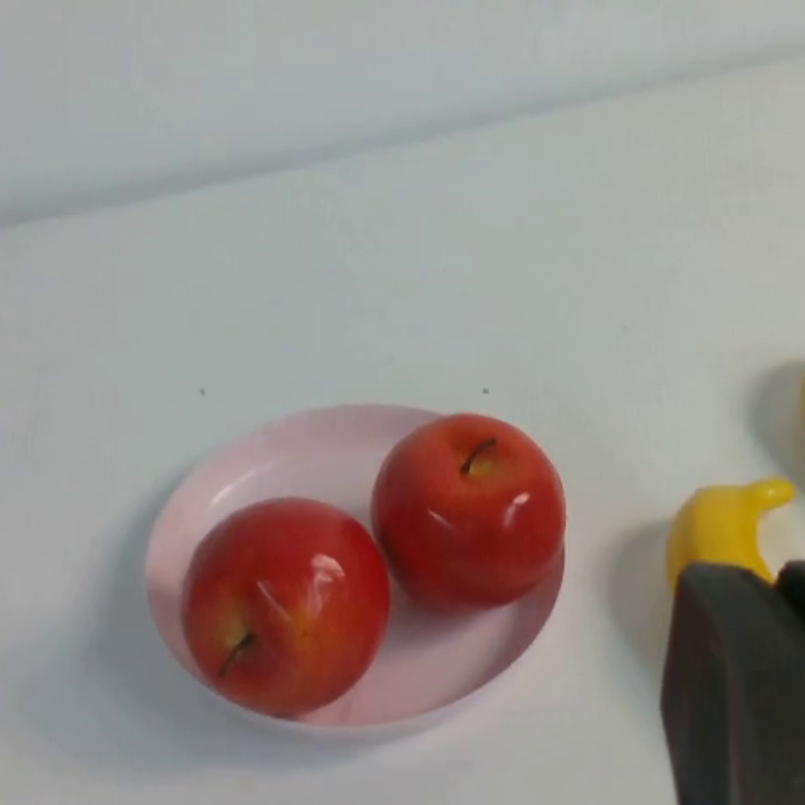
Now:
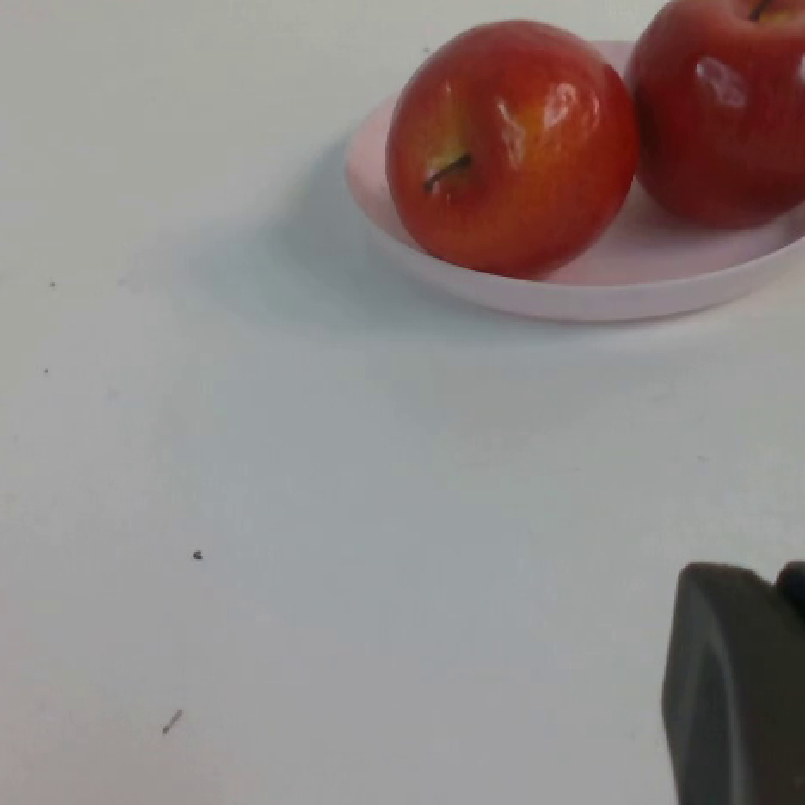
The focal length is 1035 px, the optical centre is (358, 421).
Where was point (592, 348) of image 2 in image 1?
[379, 751]
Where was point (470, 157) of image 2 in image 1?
[253, 636]
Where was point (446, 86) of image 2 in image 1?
[224, 584]
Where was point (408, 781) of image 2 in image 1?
out of view
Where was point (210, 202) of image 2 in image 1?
[23, 610]
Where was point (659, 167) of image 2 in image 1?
[410, 587]
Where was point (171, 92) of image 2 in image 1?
out of view
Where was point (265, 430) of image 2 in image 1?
out of view
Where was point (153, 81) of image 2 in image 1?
out of view
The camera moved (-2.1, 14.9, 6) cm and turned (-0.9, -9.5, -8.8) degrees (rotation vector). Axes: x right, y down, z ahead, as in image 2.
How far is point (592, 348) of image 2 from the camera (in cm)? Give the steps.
Same point in image 1: (379, 751)
Lens distortion: small
Without the rotation = (379, 751) rotated by (0.9, 9.5, 8.8) degrees = (501, 750)
Disparity in y = 750 - 348 = 402 px
Pixels from centre = 750 - 421 = 329 px
Depth = (focal length * move down - pixels from centre * move ahead) / disparity = (1035 * 14.9 - 329 * 6) / 402 = (15421.5 - 1974) / 402 = 13447.5 / 402 = 33.5 cm
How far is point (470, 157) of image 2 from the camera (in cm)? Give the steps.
Same point in image 1: (253, 636)
Lens distortion: small
Without the rotation = (253, 636) rotated by (0.9, 9.5, 8.8) degrees = (394, 613)
Disparity in y = 613 - 157 = 456 px
Pixels from centre = 613 - 421 = 192 px
Depth = (focal length * move down - pixels from centre * move ahead) / disparity = (1035 * 14.9 - 192 * 6) / 456 = (15421.5 - 1152) / 456 = 14269.5 / 456 = 31.3 cm
